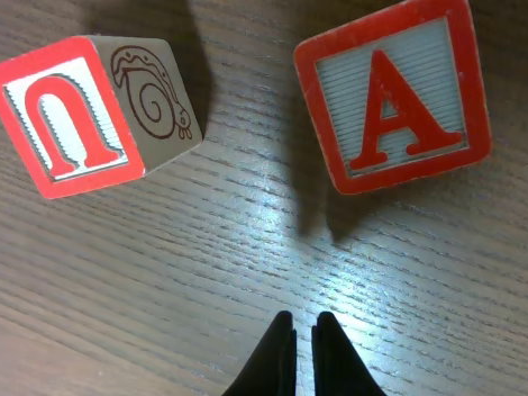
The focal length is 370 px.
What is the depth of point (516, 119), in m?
0.090
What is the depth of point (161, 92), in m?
0.089
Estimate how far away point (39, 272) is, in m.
0.140
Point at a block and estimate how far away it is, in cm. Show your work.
Location: (390, 69)
Edges: (311, 115), (480, 72)
Size in pixels = √((480 - 311)² + (115 - 72)²) = 174 px
Physical size ≈ 3.0 cm
Distance = focal length · physical size / size in pixels = 370 · 3.0 / 174 = 6.4 cm
